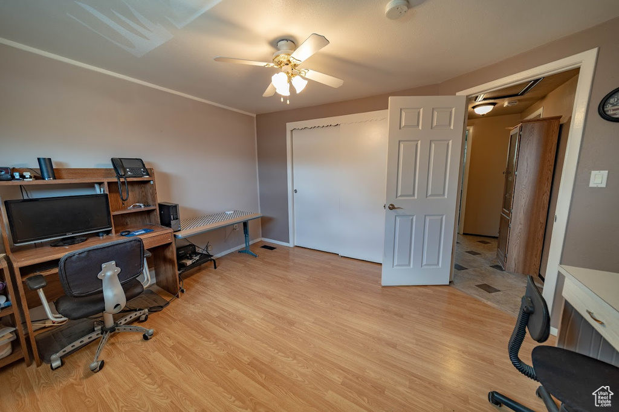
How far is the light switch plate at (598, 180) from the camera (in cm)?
149.1
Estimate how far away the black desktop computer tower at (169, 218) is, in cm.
233.4
